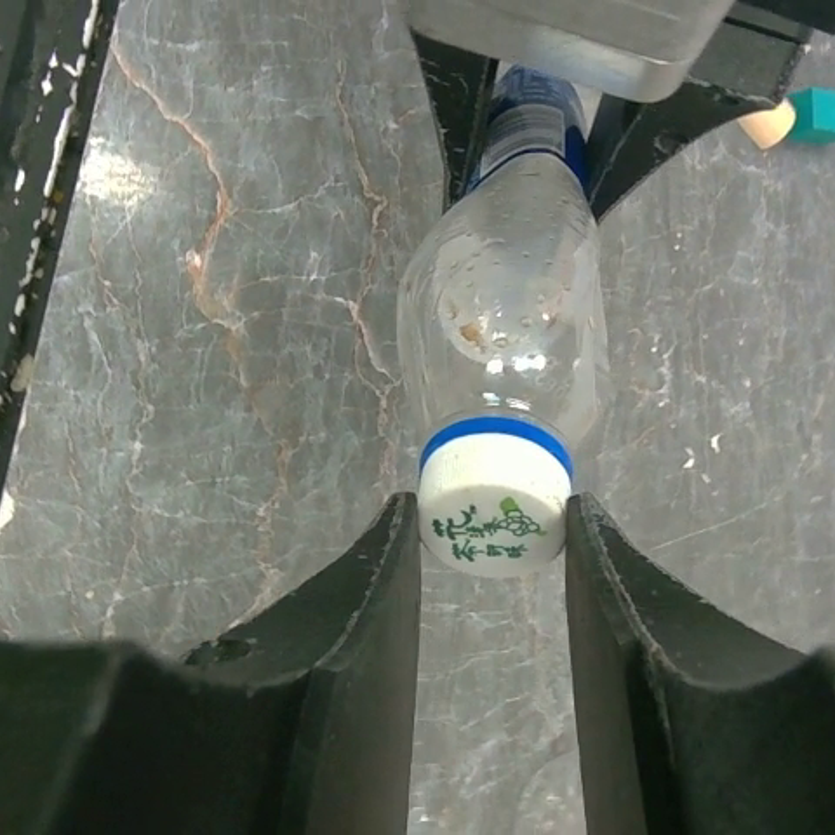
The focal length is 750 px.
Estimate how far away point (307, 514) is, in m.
0.31
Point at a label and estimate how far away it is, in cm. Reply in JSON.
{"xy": [536, 120], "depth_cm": 20.8}
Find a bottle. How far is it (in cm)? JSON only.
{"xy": [500, 308], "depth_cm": 16.1}
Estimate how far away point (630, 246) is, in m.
0.41
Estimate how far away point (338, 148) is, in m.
0.31
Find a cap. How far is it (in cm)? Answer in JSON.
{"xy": [494, 461], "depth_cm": 13.6}
